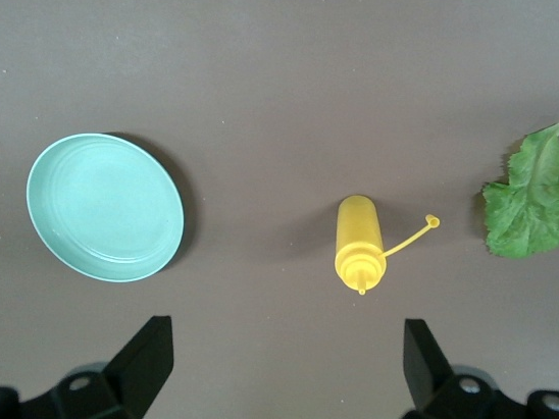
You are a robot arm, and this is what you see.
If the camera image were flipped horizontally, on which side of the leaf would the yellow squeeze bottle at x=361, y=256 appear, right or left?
right
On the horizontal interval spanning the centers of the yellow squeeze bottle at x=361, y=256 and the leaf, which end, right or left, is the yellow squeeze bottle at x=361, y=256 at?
left
